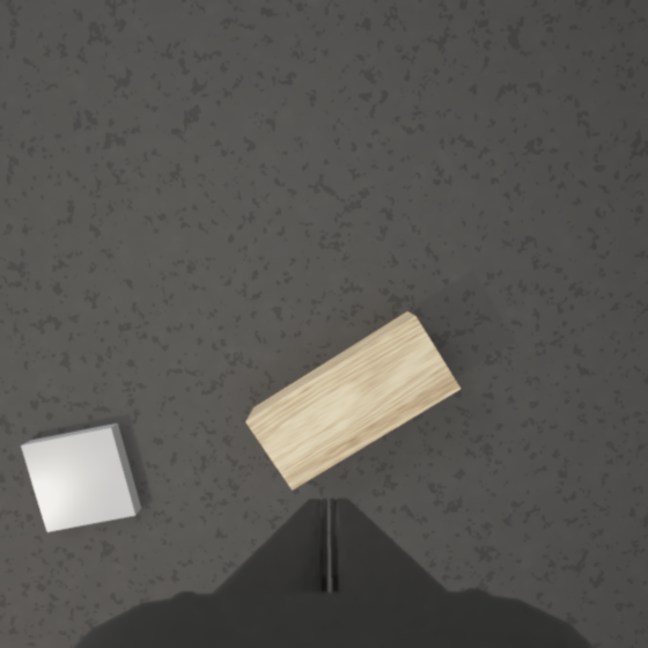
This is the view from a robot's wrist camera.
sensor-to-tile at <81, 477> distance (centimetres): 24
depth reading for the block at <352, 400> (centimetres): 22
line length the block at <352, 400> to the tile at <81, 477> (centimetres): 16
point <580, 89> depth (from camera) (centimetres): 22
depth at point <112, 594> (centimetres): 26
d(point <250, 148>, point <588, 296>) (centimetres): 20
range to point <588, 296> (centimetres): 23
